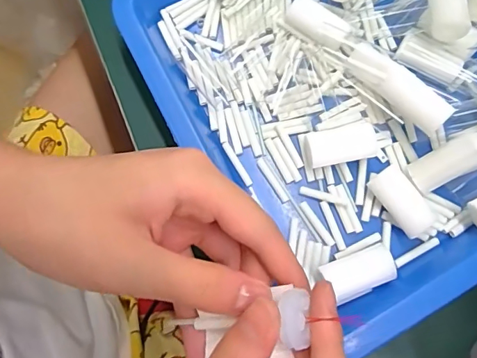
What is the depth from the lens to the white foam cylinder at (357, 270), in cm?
25.5
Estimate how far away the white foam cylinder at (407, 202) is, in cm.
26.8
